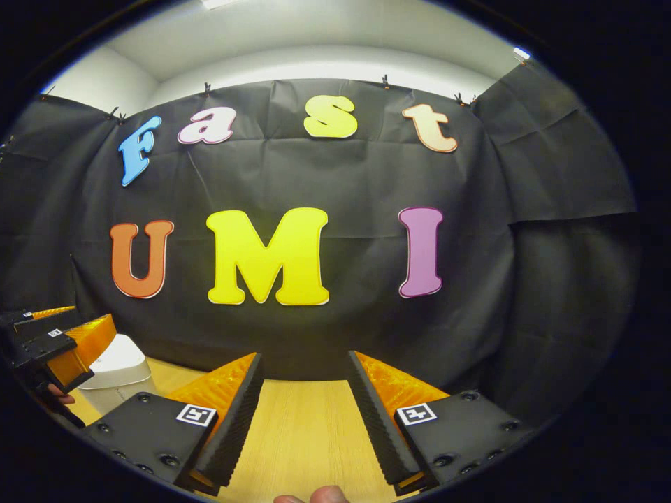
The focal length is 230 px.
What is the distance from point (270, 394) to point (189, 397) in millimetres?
688

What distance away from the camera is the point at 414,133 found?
73.6cm

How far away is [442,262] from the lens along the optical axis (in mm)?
692

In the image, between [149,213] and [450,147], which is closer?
[149,213]

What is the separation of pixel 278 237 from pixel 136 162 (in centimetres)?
72.0

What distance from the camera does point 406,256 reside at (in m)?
0.67

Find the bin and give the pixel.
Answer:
(119, 374)

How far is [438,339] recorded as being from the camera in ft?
2.30

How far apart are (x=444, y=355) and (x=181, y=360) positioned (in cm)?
99.4

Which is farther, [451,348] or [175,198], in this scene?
[451,348]

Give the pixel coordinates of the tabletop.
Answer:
(305, 432)

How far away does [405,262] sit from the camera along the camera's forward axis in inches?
26.26

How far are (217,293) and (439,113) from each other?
1.24 metres

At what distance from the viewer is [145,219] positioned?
1.821 ft

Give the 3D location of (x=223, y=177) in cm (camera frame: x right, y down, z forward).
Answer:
(-34.8, -27.4, 61.2)

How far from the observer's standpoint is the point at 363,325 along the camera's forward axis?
0.66 m

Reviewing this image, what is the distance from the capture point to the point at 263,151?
0.64 m

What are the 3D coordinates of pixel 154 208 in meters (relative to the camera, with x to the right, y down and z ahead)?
(-0.608, -0.177, 0.565)
